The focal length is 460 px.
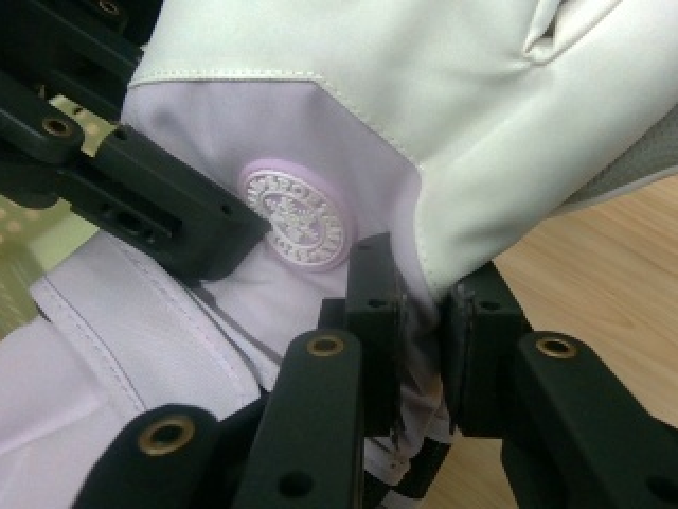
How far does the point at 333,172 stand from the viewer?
86 millimetres

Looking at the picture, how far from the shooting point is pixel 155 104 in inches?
3.49

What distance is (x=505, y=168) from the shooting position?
70mm

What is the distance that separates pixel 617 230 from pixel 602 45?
0.284m

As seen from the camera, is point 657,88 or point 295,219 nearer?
point 657,88

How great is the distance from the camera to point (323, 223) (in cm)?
9.1

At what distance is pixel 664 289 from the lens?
0.275 metres

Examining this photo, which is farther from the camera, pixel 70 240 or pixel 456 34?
pixel 70 240

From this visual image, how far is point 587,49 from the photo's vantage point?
0.065 m

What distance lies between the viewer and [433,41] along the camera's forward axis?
7.1cm

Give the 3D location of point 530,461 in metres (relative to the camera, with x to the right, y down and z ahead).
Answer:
(0.029, 0.031, 0.068)

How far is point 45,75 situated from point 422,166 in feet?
0.356

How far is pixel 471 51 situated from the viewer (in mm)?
69

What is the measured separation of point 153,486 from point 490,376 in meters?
0.053

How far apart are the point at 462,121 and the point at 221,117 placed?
0.044 meters

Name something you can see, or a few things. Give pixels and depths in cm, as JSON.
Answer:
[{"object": "round embossed lilac badge", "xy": [297, 215], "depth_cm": 9.2}]

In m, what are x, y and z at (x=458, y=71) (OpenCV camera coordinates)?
(0.019, -0.029, 0.071)

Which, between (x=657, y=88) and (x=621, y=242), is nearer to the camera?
(x=657, y=88)
